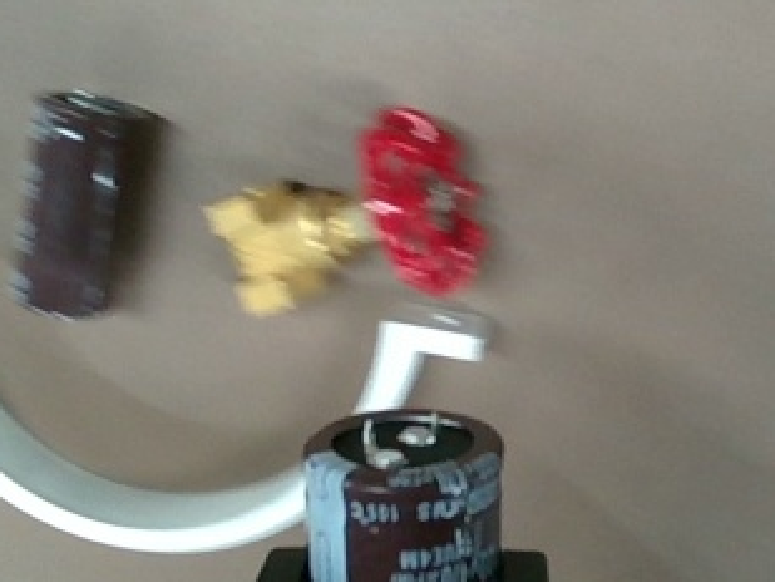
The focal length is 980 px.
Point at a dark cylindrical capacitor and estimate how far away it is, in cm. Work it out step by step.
Location: (91, 141)
Opposite edges: (51, 311), (98, 96)
Apparent size = sqrt((98 - 51)^2 + (311 - 96)^2) = 220 px
Actual size: about 6.4 cm
Depth = focal length * actual size / apparent size = 980 * 6.4 / 220 = 28.5 cm
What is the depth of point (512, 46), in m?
0.278
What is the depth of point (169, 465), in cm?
31.9
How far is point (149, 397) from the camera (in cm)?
31.3
